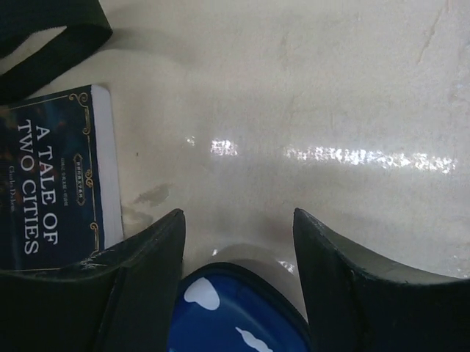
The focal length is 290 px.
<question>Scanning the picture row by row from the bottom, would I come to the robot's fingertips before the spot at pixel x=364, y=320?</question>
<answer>no</answer>
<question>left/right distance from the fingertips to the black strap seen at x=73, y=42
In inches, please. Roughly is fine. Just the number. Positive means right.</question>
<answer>-5</answer>
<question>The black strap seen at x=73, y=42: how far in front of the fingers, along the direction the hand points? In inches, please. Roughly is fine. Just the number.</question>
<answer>6</answer>
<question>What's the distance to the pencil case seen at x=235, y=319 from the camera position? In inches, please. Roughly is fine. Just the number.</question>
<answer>7</answer>
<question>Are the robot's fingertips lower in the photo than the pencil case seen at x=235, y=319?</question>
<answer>no</answer>
